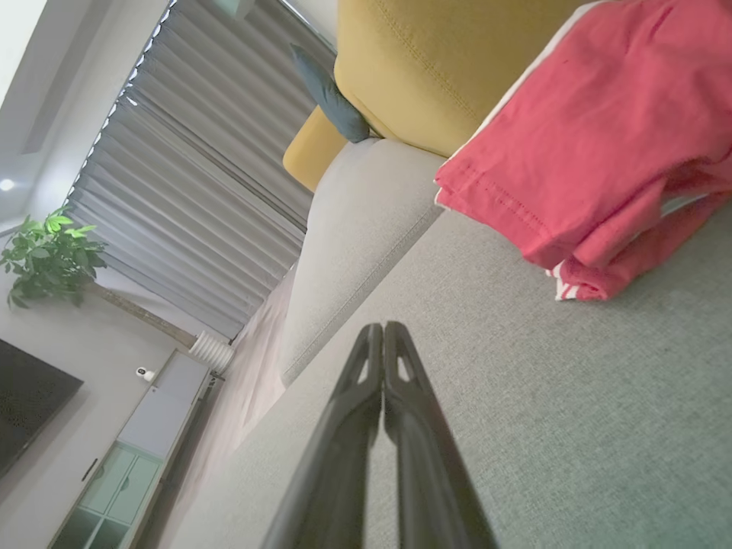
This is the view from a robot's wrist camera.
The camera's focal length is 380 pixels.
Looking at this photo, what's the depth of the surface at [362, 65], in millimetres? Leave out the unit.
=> 783
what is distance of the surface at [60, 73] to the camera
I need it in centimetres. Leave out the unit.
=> 306.9
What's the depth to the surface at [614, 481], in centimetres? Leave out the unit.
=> 13.5
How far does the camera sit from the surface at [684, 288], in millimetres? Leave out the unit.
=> 157
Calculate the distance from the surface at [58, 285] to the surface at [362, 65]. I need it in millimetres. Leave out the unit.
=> 3352
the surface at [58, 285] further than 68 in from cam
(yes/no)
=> yes
